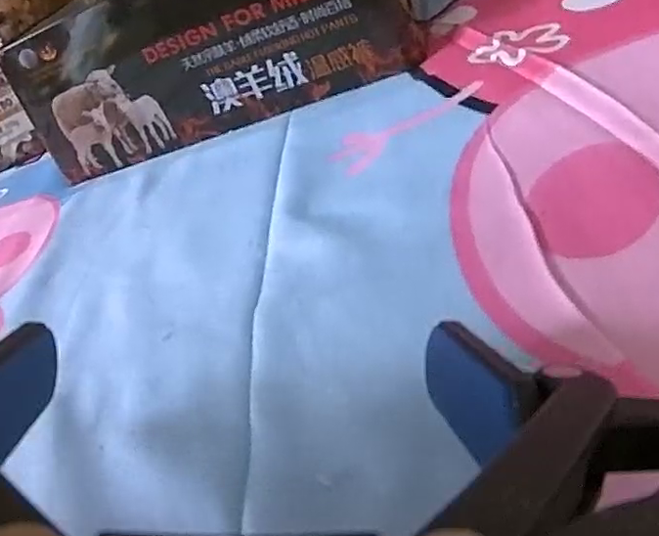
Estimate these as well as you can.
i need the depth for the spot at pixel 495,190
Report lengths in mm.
Approximately 215 millimeters.
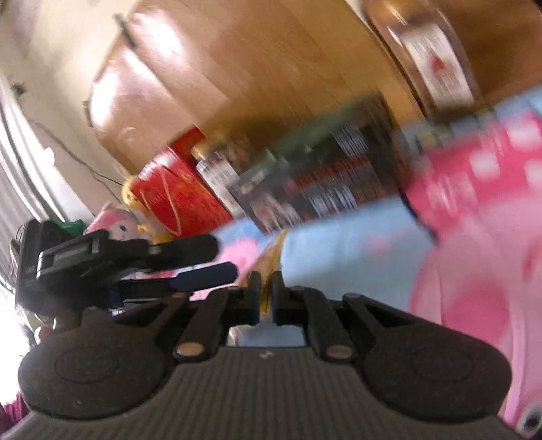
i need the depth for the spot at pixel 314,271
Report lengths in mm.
Approximately 214 millimeters.
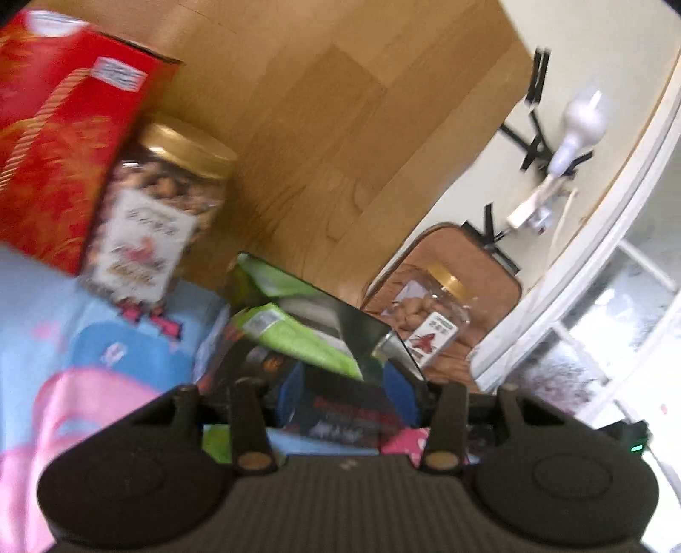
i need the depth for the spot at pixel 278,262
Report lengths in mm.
Approximately 417 millimeters.
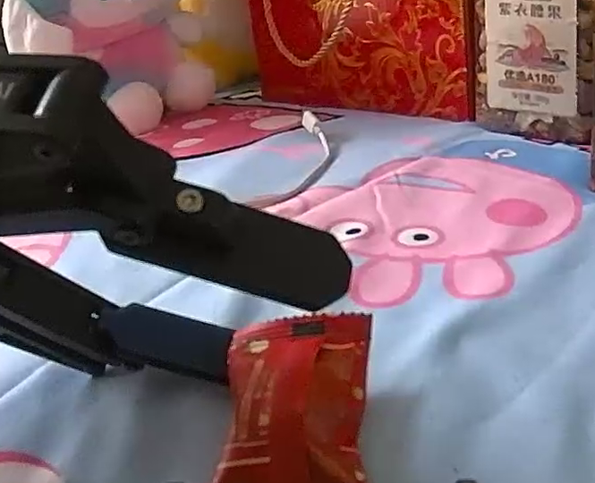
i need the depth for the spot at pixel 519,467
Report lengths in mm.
Approximately 159 millimeters.
